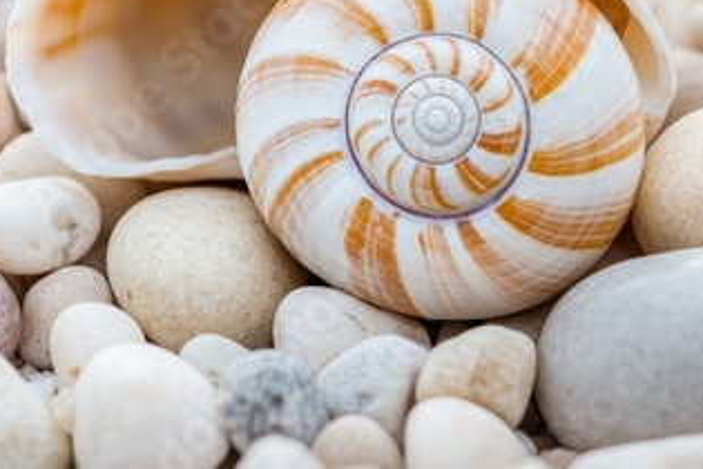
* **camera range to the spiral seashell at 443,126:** 18.2 cm
